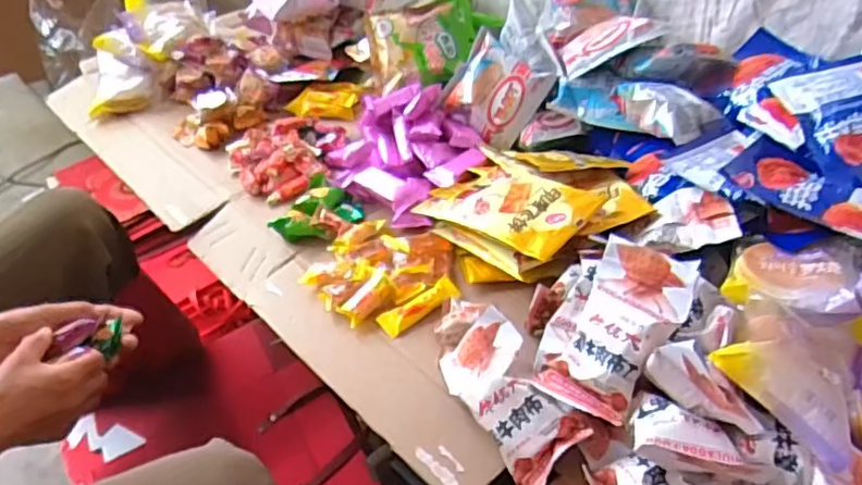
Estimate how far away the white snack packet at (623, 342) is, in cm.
50.5
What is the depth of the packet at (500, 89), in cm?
81.1
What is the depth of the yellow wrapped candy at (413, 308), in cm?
63.6
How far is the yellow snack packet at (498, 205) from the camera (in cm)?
67.7
